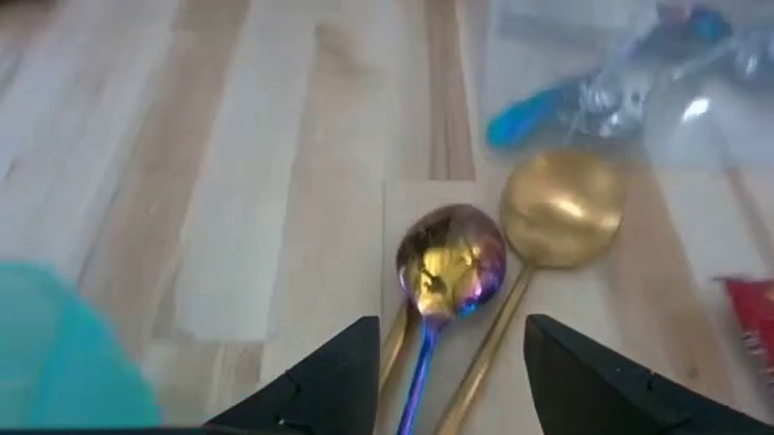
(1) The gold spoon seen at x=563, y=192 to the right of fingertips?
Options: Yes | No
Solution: Yes
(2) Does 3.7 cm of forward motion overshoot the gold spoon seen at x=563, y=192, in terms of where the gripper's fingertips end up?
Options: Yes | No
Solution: No
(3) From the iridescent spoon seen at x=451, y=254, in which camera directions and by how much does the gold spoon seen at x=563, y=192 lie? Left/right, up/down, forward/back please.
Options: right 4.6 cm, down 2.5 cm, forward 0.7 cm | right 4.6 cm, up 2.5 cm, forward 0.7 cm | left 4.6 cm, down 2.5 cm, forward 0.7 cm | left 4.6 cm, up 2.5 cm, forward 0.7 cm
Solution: right 4.6 cm, up 2.5 cm, forward 0.7 cm
